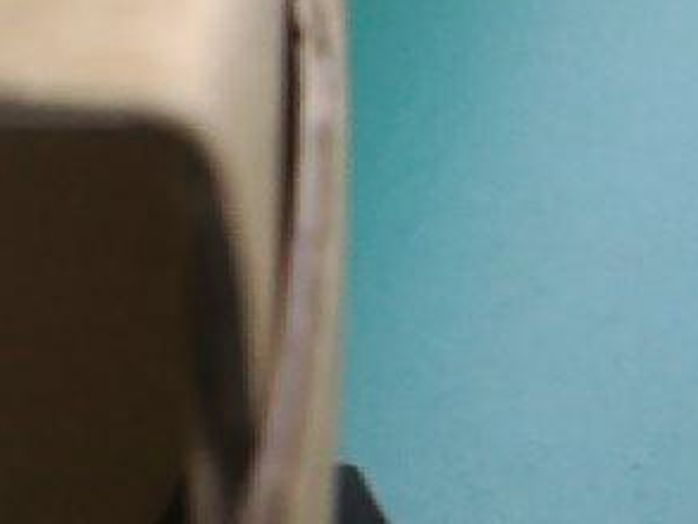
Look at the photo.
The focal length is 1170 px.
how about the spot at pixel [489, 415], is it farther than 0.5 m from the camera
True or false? false
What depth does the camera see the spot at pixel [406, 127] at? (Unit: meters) 0.310 m.
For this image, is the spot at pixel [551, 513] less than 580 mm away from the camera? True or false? true
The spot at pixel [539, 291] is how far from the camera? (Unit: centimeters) Around 28.1 cm.
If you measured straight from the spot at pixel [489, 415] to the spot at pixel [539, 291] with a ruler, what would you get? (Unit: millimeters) 36 mm
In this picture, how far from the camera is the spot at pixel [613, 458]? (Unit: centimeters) The camera is 25.8 cm from the spot at pixel [613, 458].
